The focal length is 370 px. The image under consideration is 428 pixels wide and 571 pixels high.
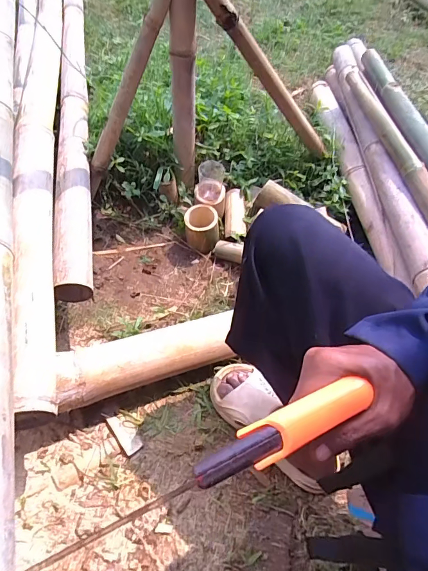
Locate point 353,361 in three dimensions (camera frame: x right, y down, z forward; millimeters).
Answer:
(112, 60, 302)

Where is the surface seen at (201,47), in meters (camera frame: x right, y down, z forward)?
(-0.050, -0.924, 1.389)

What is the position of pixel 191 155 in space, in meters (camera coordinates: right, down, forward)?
(-0.060, -0.349, 0.981)

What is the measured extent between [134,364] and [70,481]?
20.2cm

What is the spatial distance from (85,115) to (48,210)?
15.09 inches

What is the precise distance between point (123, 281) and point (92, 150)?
12.72 inches

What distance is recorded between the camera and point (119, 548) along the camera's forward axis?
0.589m

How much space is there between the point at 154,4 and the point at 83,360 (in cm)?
67.2

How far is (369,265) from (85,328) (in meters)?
0.588

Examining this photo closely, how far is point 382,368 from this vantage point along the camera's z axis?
30.1 centimetres

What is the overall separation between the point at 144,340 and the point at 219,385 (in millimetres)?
169

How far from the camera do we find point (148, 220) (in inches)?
38.69

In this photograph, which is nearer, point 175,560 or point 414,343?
point 414,343

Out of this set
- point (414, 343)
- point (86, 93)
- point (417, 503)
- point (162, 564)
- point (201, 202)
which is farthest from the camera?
point (86, 93)

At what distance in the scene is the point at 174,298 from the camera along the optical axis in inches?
33.99

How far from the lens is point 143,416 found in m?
0.704

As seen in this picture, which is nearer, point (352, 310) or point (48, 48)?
point (352, 310)

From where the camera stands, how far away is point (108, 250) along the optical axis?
0.929 metres

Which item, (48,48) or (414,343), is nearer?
(414,343)

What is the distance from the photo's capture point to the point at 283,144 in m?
1.025

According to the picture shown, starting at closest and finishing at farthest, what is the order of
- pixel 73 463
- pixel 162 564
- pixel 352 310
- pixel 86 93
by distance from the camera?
pixel 352 310 → pixel 162 564 → pixel 73 463 → pixel 86 93

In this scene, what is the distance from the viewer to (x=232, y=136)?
3.483 feet

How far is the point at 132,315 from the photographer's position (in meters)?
0.832
